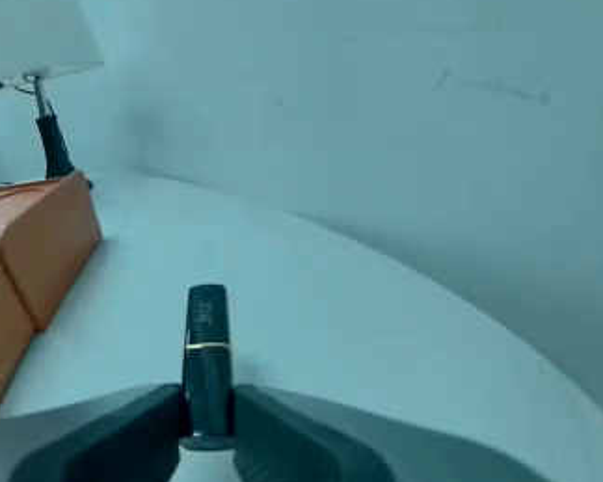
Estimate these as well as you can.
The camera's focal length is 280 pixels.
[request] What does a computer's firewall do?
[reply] A firewall filters network traffic to block unwanted connections.
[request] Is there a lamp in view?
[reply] Yes, part of a lamp is visible at the upper left.
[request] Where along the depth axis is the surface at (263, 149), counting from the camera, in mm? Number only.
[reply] 327
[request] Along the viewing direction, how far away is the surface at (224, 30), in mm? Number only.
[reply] 280
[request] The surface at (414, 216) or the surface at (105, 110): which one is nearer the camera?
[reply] surface at (414, 216)
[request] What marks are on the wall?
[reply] The wall has a few faint, dark scuff marks.
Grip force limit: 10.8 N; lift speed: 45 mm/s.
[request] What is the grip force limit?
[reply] The grip force limit is 10.8 N.
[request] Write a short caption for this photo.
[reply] A gripper reaches a dark, lipstick-like tube on a pale surface.
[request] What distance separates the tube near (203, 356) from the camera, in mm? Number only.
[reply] 108
